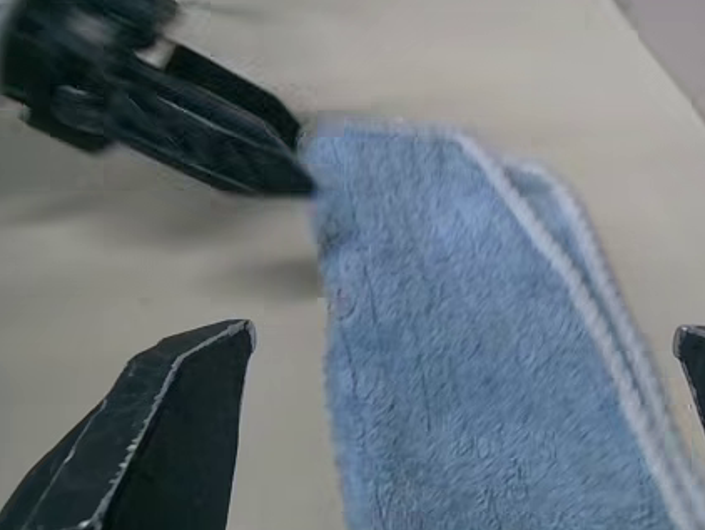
Comparing how far the surface at (587, 263) and the strip at (491, 420) are from the camera, the nearer is the strip at (491, 420).
Taking depth into account, the surface at (106, 119) and the surface at (632, 492) are 20.6 cm apart.
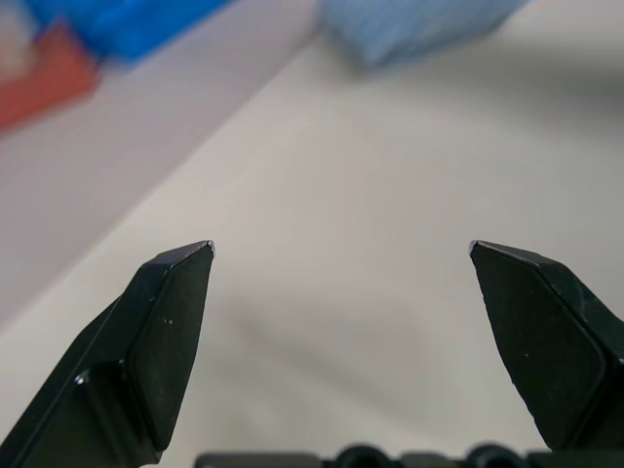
Comparing how far the surface at (572, 349) and the surface at (147, 206) are from the camera, the nearer is the surface at (572, 349).
Taking depth into account, the surface at (179, 291) and the surface at (579, 356) are 7.4 cm apart.
